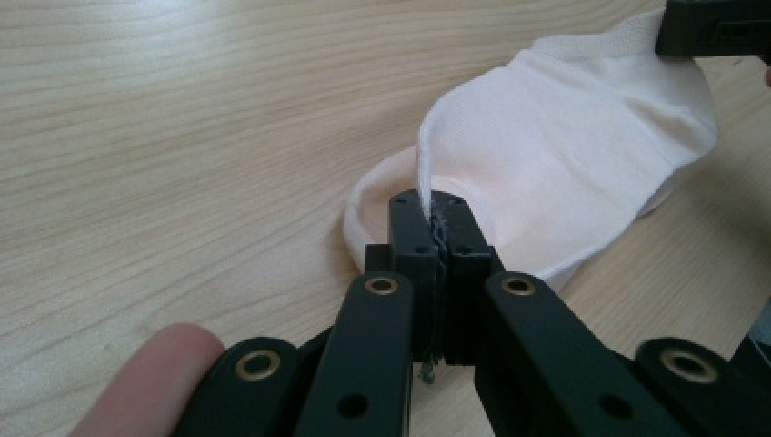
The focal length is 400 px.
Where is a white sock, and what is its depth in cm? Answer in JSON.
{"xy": [560, 139], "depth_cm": 16.7}
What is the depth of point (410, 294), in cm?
7.2
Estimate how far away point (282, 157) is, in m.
0.149
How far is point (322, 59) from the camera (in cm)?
18.0
